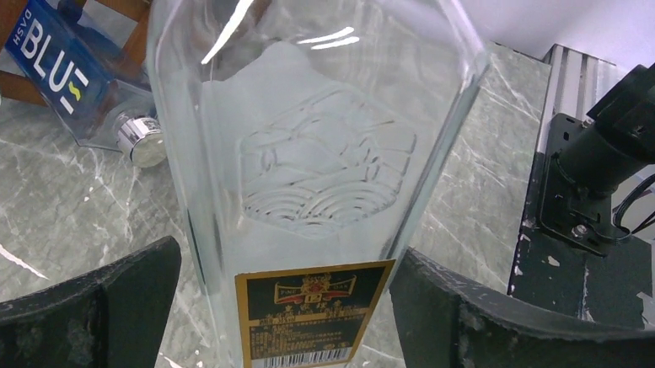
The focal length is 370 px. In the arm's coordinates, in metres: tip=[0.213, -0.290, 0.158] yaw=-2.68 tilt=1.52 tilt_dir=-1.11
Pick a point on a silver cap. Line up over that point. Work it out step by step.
Silver cap: at (140, 134)
Where the gripper would land: (265, 345)
Error right in the image ~ -0.100 m
Error up in the image ~ 0.117 m
Image right, in the arm's axes = (cos(yaw), sin(yaw)) = (cos(-2.68), sin(-2.68)) = (-0.895, -0.445)
Image up, in the arm's axes = (-sin(yaw), cos(yaw)) = (0.445, -0.895)
Move = error right * image right + error up * image up = -0.100 * (-0.895, -0.445) + 0.117 * (0.445, -0.895) = (0.142, -0.060) m
Target = tip + move = (0.213, -0.290) + (0.142, -0.060) = (0.355, -0.350) m
Length of the move = sqrt(0.142**2 + (-0.060)**2) = 0.154 m
Lined up to begin with (within 0.02 m)? 0.154 >= 0.02, so no
